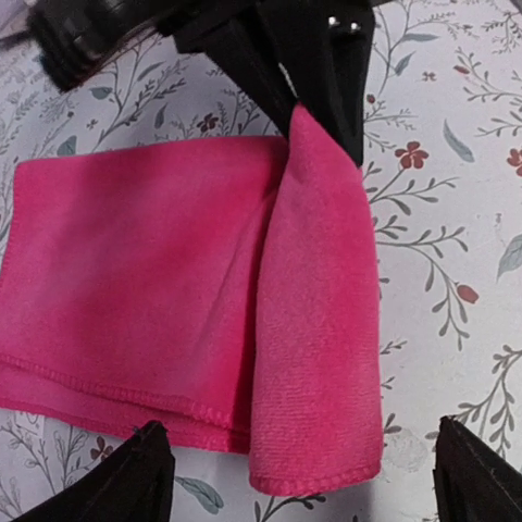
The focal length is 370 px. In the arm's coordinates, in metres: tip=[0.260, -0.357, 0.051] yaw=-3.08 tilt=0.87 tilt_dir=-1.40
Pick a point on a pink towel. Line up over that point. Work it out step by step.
Pink towel: at (188, 285)
Where the gripper would land: (303, 442)
Offset right in the picture ≈ -0.054 m
Offset up in the picture ≈ 0.060 m
Picture right, in the arm's axes = (cos(yaw), sin(yaw)) = (cos(-3.08), sin(-3.08)) = (-0.998, -0.062)
Picture up, in the arm's axes = (-sin(yaw), cos(yaw)) = (0.062, -0.998)
Move = offset right × picture right + offset up × picture up = -0.054 × (-0.998, -0.062) + 0.060 × (0.062, -0.998) = (0.058, -0.057) m
Target = tip + move = (0.260, -0.357) + (0.058, -0.057) = (0.318, -0.414) m
Length of the move = √(0.058² + (-0.057)²) = 0.081 m
Lined up before moving (within 0.02 m)? 0.081 ≥ 0.02, so no
